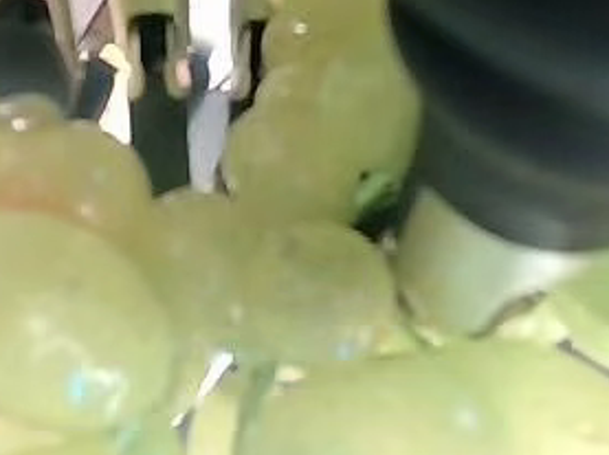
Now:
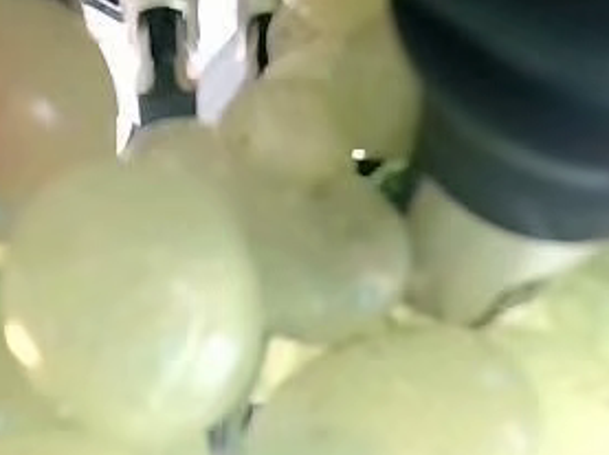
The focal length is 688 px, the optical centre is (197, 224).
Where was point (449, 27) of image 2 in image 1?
on the gripper
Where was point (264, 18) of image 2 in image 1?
on the gripper
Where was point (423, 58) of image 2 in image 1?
on the gripper
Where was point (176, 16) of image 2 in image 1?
on the gripper
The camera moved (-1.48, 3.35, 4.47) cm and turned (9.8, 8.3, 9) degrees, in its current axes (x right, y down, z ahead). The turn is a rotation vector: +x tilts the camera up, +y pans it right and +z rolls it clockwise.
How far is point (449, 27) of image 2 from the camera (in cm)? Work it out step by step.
In image 1: it moves with the camera, so can't triangulate
Estimated depth ≈ 6.3 cm
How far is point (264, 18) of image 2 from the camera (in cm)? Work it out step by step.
In image 1: it moves with the camera, so can't triangulate
Estimated depth ≈ 11.5 cm
